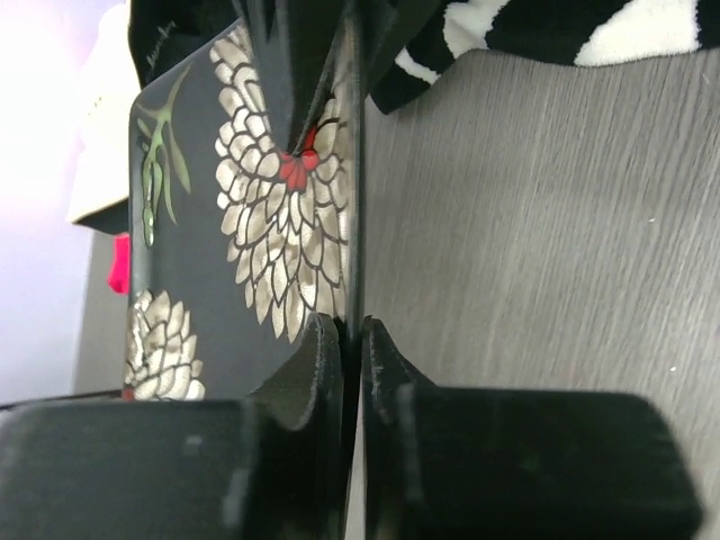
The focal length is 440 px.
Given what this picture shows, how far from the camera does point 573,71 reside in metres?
0.25

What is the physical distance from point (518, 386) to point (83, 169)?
1.519ft

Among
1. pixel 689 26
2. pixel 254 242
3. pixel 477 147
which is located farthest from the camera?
pixel 477 147

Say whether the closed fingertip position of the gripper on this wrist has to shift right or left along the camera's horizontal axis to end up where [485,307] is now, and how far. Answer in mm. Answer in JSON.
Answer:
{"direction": "right", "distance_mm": 80}

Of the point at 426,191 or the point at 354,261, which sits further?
the point at 426,191

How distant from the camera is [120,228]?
17.83 inches

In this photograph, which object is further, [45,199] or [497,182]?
[45,199]

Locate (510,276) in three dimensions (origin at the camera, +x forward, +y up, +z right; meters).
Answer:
(0.265, -0.002, 0.089)

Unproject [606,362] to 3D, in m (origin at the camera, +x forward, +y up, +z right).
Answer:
(0.236, -0.049, 0.132)

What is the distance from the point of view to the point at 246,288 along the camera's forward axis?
0.19 m

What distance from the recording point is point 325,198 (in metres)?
0.15

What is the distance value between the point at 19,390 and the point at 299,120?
22.21 inches

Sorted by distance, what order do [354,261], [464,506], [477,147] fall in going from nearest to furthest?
[464,506] → [354,261] → [477,147]

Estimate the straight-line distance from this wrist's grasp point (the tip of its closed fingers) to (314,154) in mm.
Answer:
62

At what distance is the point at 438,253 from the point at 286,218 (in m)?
0.14

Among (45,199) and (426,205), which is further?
(45,199)

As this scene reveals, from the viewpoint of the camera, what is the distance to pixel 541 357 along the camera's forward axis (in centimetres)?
25.4

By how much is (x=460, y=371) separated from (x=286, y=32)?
0.22 m

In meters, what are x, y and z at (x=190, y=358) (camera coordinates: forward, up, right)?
(0.222, -0.043, -0.086)

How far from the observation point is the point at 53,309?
0.53m

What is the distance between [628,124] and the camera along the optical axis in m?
0.23

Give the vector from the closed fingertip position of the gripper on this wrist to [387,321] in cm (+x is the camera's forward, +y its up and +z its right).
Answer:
(16.1, -1.6, 2.2)

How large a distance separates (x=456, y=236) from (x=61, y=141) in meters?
0.47

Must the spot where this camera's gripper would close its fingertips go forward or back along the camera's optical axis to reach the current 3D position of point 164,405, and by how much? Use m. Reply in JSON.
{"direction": "back", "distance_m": 0.115}

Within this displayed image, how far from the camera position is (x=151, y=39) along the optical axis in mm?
371

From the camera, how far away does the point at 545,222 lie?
0.834ft

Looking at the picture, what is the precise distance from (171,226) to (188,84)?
7.3cm
